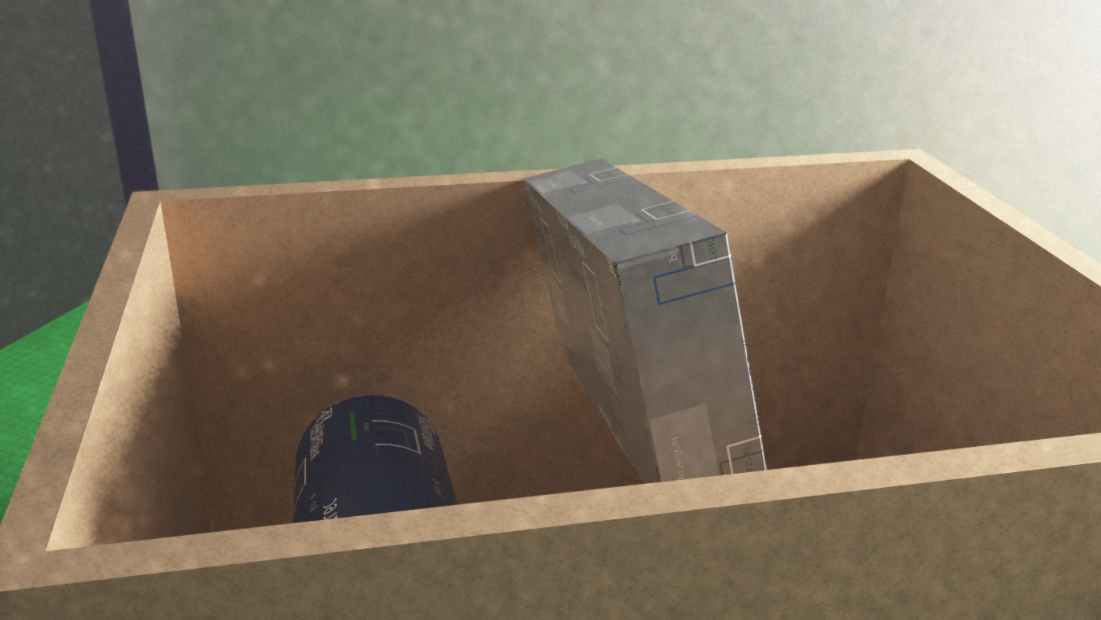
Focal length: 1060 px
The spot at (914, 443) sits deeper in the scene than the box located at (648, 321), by 20 cm.
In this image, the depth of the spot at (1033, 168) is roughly 65 cm.
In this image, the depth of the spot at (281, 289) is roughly 49 cm.
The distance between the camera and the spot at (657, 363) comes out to 34 cm.
